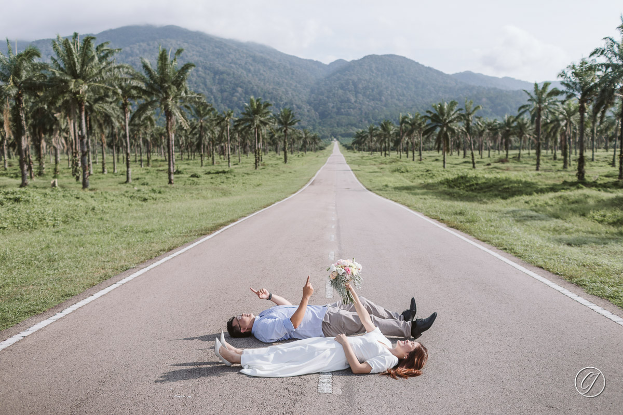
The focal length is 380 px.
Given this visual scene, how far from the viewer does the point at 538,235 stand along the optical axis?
11281mm

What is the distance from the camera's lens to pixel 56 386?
3.48 metres

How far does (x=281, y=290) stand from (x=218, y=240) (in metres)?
4.80

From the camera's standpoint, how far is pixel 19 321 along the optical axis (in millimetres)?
5055

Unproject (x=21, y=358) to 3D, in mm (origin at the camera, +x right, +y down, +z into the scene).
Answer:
(-3046, 1584, 4020)

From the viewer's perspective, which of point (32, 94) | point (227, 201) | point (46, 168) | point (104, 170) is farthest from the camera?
point (46, 168)

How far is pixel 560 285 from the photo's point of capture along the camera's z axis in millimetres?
6547

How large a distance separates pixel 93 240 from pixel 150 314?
6386 millimetres

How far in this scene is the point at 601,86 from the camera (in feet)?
81.0

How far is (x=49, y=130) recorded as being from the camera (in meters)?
39.6

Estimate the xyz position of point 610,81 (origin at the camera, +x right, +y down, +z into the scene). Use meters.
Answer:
(18.75, -7.89, 23.97)

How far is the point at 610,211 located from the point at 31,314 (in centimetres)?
1877

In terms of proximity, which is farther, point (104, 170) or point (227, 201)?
point (104, 170)

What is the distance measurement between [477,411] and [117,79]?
96.7 feet

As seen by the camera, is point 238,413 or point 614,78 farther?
point 614,78

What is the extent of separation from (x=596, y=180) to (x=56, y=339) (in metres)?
35.1

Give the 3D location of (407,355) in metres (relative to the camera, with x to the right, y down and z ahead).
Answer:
(0.97, 1.50, 3.87)

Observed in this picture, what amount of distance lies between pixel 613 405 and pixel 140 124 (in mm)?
46277

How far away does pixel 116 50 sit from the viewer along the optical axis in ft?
87.2

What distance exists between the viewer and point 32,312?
5348 millimetres

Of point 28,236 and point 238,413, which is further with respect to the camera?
point 28,236

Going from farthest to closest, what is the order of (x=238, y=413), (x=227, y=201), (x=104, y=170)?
(x=104, y=170), (x=227, y=201), (x=238, y=413)

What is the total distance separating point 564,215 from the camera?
15336 millimetres
